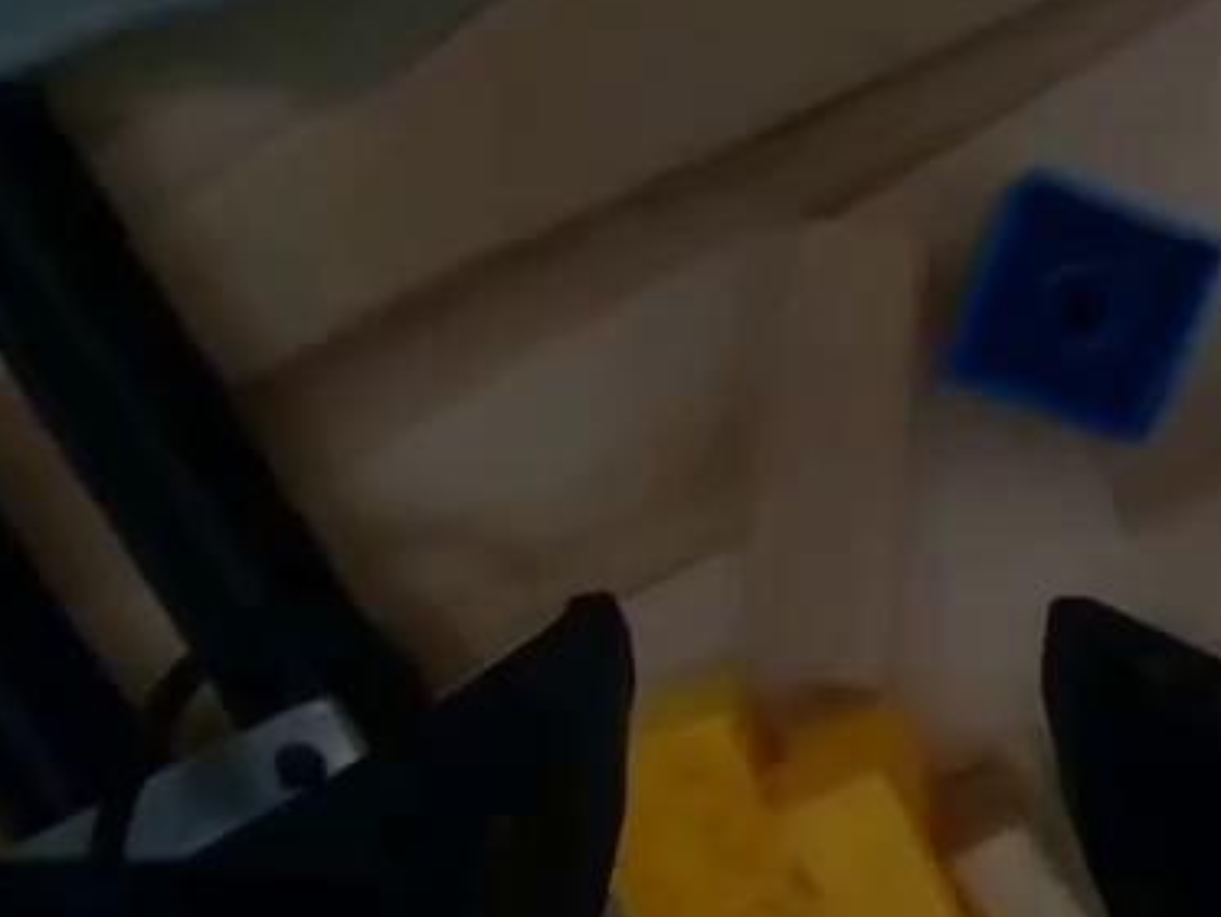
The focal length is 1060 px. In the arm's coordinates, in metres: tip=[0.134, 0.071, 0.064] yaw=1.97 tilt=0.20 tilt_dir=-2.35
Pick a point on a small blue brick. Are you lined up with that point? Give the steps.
Small blue brick: at (1081, 299)
Spot straight below the gripper: (847, 518)
Gap right in the picture ≈ 0.034 m
Gap up in the picture ≈ 0.036 m
Picture right, in the arm's axes = (cos(yaw), sin(yaw)) = (cos(1.97), sin(1.97)) = (-0.389, 0.921)
Picture up, in the arm's axes = (-sin(yaw), cos(yaw)) = (-0.921, -0.389)
Move = gap right × picture right + gap up × picture up = 0.034 × (-0.389, 0.921) + 0.036 × (-0.921, -0.389) = (-0.046, 0.017) m
New position = tip + move = (0.134, 0.071) + (-0.046, 0.017) = (0.088, 0.088) m
Distance to move = √((-0.046)² + 0.017²) = 0.049 m
Lined up (within 0.02 m)? 0.049 ≥ 0.02, so no
